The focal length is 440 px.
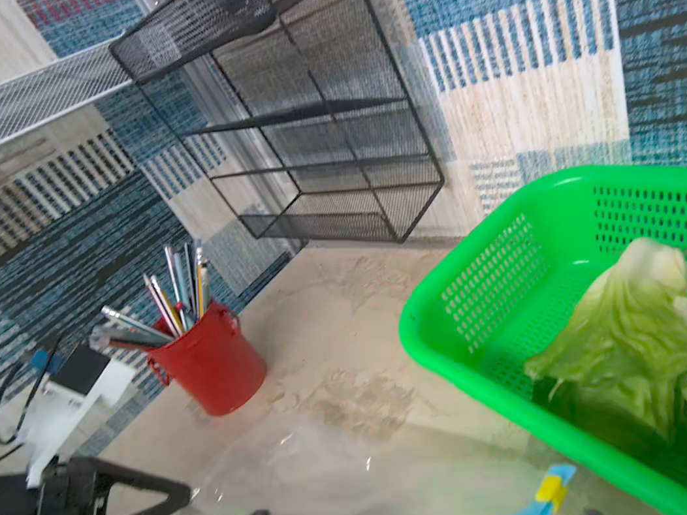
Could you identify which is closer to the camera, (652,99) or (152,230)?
(652,99)

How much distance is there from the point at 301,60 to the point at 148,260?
0.382 meters

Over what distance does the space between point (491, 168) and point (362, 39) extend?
21.6 centimetres

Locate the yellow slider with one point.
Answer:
[550, 487]

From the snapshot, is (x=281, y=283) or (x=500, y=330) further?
(x=281, y=283)

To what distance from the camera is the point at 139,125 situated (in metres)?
0.769

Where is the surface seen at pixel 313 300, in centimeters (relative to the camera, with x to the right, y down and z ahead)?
(-4.0, 6.4, 70.3)

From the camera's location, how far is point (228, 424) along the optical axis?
0.564 meters

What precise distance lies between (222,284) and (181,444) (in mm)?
322

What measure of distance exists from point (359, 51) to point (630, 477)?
526 millimetres

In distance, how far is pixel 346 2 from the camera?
54.7cm

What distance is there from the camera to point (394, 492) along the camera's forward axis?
0.368m

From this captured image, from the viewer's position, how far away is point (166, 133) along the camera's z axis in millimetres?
795

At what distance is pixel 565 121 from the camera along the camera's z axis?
17.75 inches

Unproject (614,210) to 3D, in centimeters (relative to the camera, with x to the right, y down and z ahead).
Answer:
(27.2, -4.5, 40.2)

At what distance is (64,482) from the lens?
0.328 m

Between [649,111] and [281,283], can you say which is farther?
[281,283]

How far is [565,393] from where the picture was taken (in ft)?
0.863
